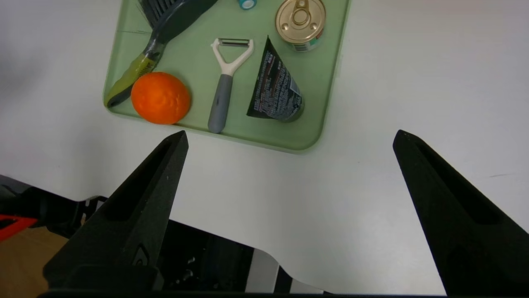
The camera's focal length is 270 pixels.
Q1. With the gripper opened to 20 cm, will the orange near (x=160, y=98) fit between the fingers?
A1. Yes

Q2. What is the Euclidean distance between the peeler near (x=228, y=67) and the tin can near (x=300, y=15)?
A2. Around 12.3 cm

Q3. From the camera, how far is the tin can near (x=300, y=15)?
A3. Around 33.8 cm

Q4. How far is the yellow-green handle near (x=142, y=65) from where the picture was taken?
A4. Around 41.5 cm

